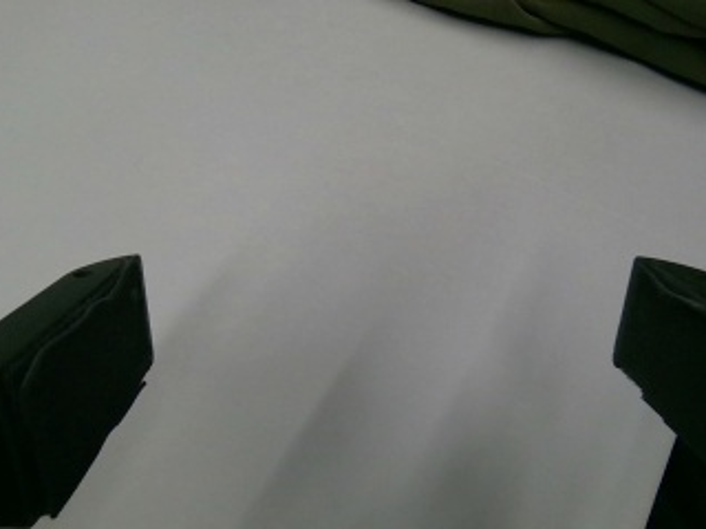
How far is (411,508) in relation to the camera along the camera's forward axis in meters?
0.126

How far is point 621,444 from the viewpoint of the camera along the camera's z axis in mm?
131

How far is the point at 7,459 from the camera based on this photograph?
59 mm

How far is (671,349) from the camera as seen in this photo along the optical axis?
77 mm

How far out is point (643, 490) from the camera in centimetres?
12.7

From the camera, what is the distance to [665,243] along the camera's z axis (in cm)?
16.3

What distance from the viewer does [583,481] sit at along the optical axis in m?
0.127

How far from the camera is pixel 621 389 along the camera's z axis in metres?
0.139

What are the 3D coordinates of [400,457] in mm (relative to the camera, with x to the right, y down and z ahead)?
(13, 53, 132)

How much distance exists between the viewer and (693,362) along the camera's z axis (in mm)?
73
